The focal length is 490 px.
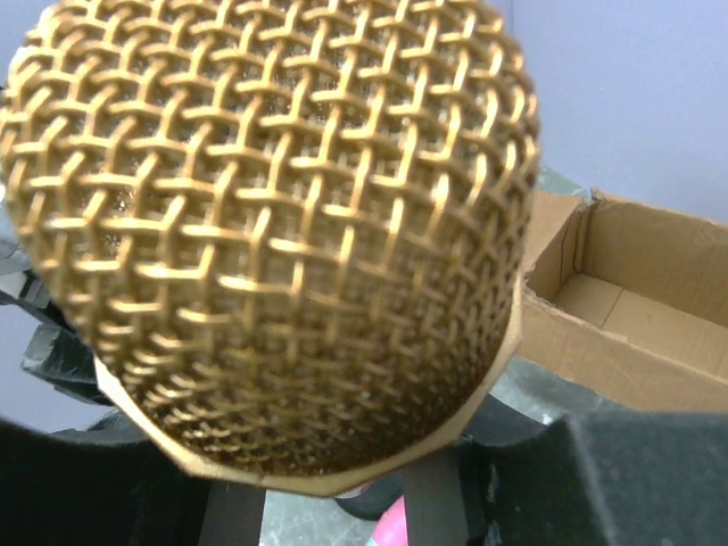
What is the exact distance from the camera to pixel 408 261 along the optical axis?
0.049m

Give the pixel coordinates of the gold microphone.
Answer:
(264,228)

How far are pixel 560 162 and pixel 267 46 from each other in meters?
0.745

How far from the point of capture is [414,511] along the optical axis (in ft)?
0.324

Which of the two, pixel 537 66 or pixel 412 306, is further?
pixel 537 66

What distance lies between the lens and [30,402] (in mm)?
595

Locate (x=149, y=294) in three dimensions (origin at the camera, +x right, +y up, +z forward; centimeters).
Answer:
(-2.1, -0.2, 4.7)

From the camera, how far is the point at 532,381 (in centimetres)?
55.3

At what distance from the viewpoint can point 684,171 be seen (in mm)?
546

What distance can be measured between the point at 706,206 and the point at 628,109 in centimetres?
13.8

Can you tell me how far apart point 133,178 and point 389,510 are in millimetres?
501

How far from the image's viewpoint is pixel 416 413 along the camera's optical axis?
6.3 centimetres

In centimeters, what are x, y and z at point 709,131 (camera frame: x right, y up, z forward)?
(34.5, 14.1, 49.3)

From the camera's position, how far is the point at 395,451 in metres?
0.068

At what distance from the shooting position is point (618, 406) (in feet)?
1.677

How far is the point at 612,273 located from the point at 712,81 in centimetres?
21.7

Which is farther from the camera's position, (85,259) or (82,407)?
(82,407)

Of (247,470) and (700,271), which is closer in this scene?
(247,470)
